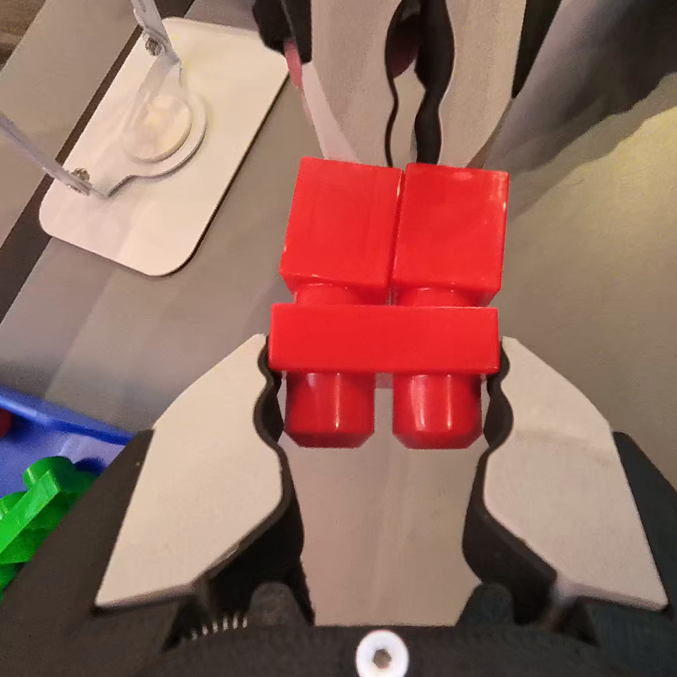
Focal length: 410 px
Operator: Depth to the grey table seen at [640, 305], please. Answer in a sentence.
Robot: It's roughly 224 mm from the lens.
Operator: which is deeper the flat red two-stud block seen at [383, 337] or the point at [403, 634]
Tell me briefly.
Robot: The flat red two-stud block seen at [383, 337], by depth.
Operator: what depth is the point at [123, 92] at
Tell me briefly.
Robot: Approximately 414 mm.
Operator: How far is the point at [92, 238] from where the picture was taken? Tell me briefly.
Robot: About 373 mm.
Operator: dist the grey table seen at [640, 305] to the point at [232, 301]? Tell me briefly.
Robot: Around 267 mm, point to point.
